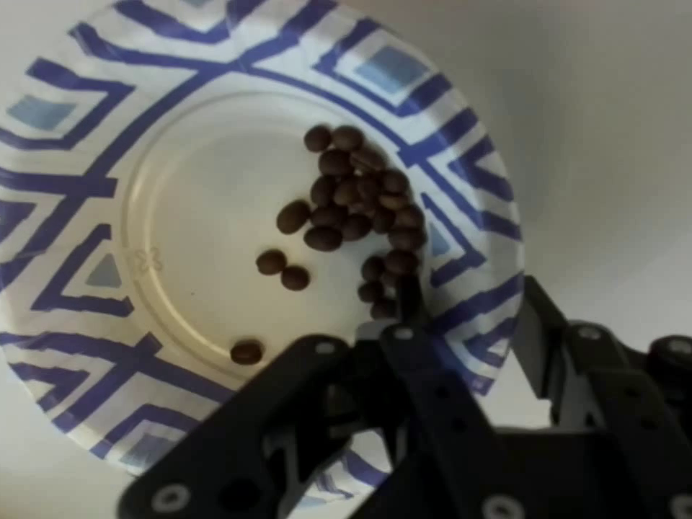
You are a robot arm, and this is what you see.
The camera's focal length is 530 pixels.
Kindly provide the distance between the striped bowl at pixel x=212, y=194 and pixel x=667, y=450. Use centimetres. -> 14.6 centimeters
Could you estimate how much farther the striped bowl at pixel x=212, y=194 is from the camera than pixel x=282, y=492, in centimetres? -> 8.1 centimeters
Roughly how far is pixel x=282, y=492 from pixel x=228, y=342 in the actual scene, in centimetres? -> 10.2 centimeters
